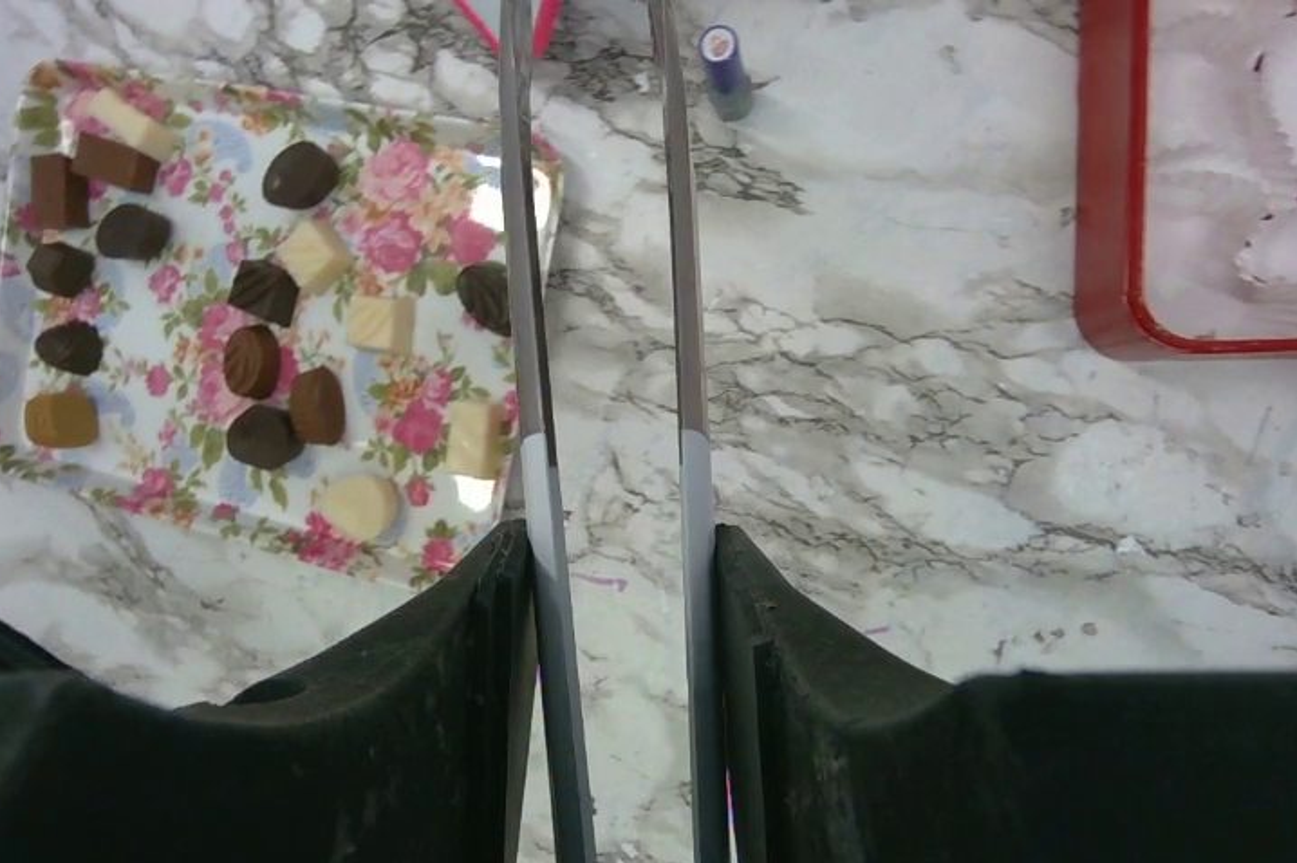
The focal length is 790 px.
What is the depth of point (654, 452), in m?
0.350
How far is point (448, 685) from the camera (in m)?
0.081
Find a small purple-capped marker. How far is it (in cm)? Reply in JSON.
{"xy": [727, 76], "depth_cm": 29.5}
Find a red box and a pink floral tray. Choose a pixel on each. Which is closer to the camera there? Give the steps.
Red box: pixel (1115, 320), depth ≈ 27.4 cm
Pink floral tray: pixel (412, 206), depth ≈ 36.4 cm
Depths: 27.4 < 36.4
Answer: red box
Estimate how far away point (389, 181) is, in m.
0.366
